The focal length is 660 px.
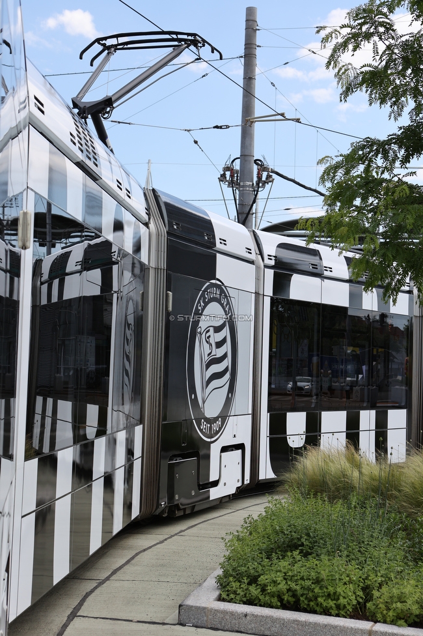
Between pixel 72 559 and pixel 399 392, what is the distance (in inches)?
270

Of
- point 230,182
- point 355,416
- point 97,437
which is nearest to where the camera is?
point 97,437

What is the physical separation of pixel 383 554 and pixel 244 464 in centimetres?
343

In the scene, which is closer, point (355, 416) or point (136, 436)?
point (136, 436)

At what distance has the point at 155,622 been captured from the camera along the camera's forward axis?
4.06 meters

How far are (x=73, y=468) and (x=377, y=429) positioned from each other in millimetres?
6301

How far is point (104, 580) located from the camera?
496cm

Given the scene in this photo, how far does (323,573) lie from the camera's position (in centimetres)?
396

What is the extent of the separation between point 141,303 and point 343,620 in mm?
3211

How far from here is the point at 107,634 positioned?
12.7 feet

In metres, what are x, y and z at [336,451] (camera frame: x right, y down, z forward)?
(1.43, 1.52, 7.59)

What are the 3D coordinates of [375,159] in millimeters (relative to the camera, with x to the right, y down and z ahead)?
(1402, -1352, 5656)

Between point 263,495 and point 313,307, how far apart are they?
2.54 meters

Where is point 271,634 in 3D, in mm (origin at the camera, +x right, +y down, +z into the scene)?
(345, 1810, 3797)

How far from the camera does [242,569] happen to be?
4242 millimetres

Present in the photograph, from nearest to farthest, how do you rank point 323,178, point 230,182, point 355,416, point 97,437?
point 97,437 < point 323,178 < point 355,416 < point 230,182

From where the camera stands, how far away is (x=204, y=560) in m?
5.47

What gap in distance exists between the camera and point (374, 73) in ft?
18.2

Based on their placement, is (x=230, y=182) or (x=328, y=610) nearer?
(x=328, y=610)

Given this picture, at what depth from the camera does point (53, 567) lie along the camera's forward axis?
3.87 meters

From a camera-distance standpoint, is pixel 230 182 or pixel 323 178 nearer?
pixel 323 178

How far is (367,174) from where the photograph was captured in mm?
5523

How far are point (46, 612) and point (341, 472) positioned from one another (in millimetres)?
3189
